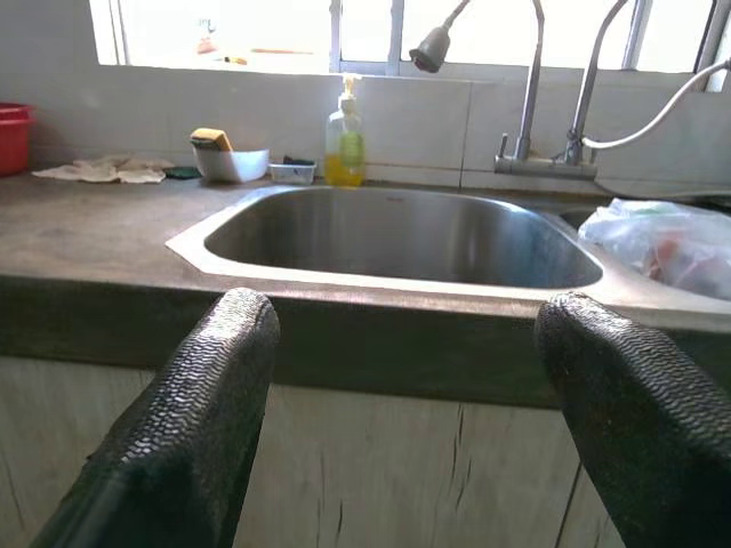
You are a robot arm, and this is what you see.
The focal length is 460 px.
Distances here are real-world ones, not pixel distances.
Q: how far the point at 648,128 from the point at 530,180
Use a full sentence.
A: The segment joining the point at 648,128 and the point at 530,180 has a length of 253 millimeters.
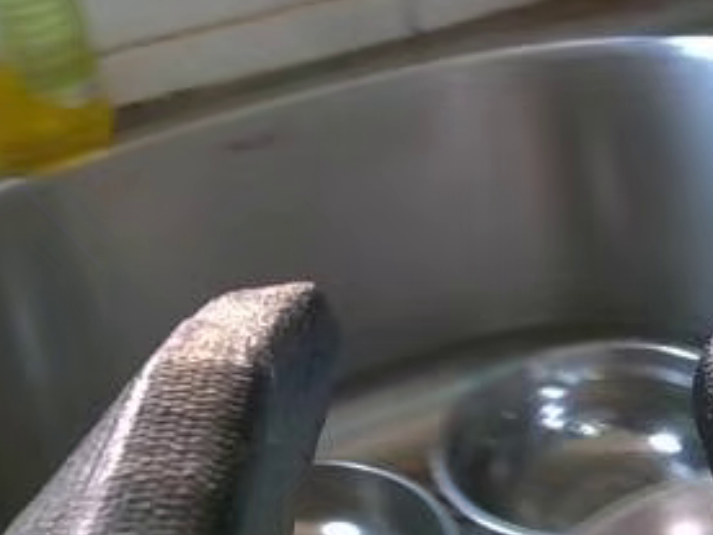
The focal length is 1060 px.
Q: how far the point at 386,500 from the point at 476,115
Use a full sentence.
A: The segment joining the point at 386,500 and the point at 476,115 has a length of 204 millimeters.
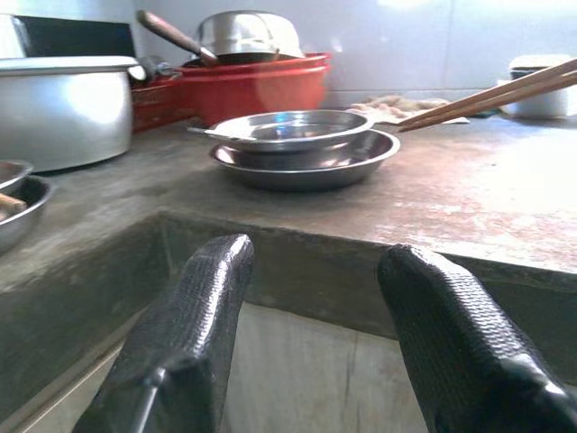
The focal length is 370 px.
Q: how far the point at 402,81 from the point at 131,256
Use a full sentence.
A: The segment joining the point at 402,81 and the point at 131,256 has a length of 631 millimeters.
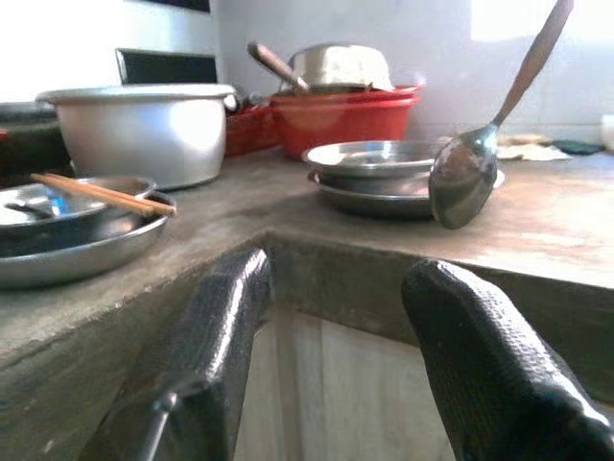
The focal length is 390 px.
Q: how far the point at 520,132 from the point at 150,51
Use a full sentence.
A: The segment joining the point at 520,132 and the point at 150,51 has a length of 774 millimeters.
